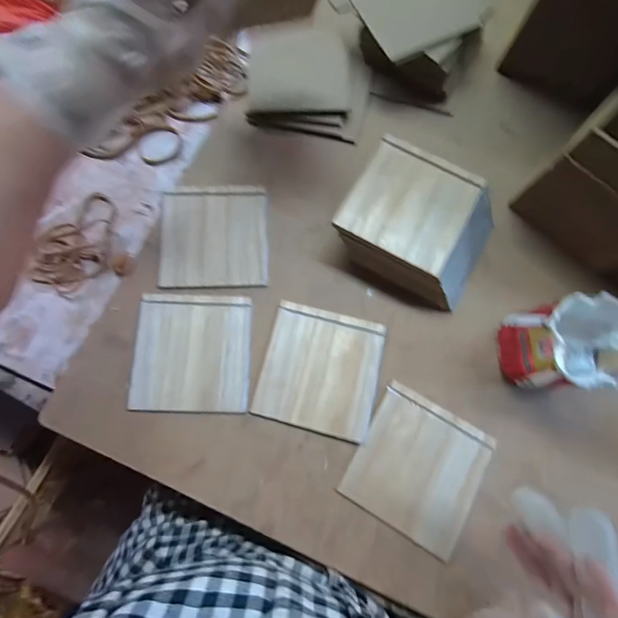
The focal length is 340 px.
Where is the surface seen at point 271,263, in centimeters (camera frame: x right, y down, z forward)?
(-3.8, -4.6, 34.1)

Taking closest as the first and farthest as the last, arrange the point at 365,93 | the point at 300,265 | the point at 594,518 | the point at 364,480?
1. the point at 594,518
2. the point at 364,480
3. the point at 300,265
4. the point at 365,93

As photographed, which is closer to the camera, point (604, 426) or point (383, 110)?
point (604, 426)

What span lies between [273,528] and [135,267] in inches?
10.74

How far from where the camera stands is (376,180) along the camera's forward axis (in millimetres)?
313

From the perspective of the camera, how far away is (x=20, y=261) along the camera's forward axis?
0.226m

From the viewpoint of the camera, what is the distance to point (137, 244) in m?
0.348

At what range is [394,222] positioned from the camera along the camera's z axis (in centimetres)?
30.4

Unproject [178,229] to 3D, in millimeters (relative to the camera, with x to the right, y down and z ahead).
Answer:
(-133, -81, 344)

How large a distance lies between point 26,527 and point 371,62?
0.954 m

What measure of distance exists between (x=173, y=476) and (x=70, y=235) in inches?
10.22

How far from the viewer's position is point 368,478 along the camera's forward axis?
0.293 m

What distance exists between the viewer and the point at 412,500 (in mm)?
289

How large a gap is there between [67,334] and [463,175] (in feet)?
1.330

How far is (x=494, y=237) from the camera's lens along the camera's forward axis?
0.353 meters

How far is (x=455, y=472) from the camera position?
0.296 metres

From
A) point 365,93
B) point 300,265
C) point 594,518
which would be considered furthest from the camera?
point 365,93

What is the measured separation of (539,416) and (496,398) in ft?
0.141

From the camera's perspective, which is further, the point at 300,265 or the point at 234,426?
the point at 300,265

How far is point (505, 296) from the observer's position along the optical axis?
1.125ft

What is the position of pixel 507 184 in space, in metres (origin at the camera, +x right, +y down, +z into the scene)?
(0.211, -0.133, 0.359)

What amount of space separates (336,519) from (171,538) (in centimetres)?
16.6
